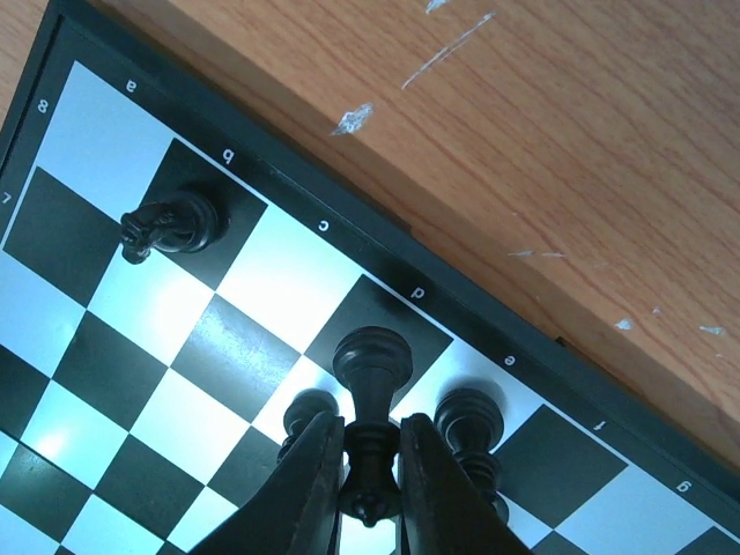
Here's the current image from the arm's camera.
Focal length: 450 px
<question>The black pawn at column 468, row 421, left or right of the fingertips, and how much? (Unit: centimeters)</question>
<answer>My estimate is 2.5 centimeters right.</answer>
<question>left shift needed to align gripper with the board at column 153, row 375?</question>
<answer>Yep.</answer>
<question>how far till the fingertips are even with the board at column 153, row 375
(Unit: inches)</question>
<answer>The board at column 153, row 375 is 1.7 inches ahead.</answer>
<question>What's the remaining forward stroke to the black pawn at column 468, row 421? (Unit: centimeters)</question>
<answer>2.3 centimeters.</answer>
